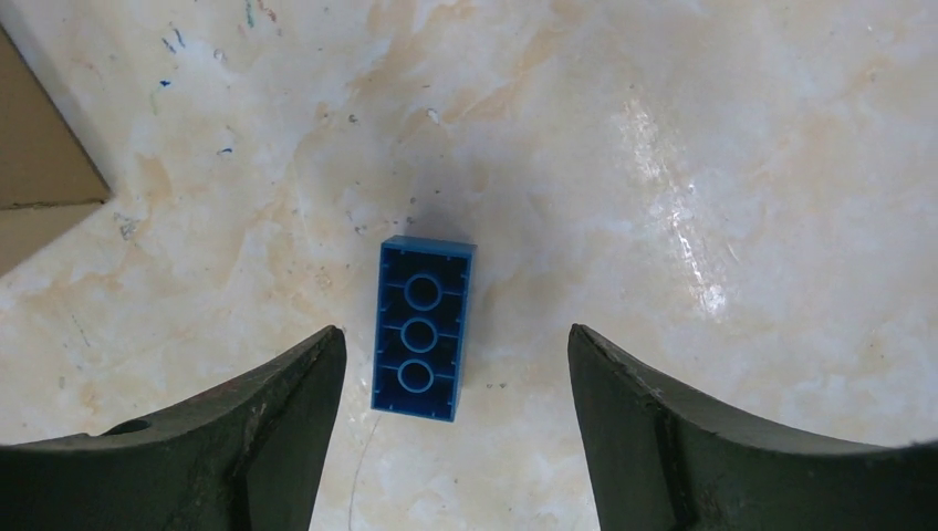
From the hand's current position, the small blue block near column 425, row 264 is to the left.
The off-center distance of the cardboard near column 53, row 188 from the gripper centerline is 14.8 centimetres left.
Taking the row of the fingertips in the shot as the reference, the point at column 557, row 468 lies below it.
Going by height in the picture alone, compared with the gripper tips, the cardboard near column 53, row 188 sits higher.
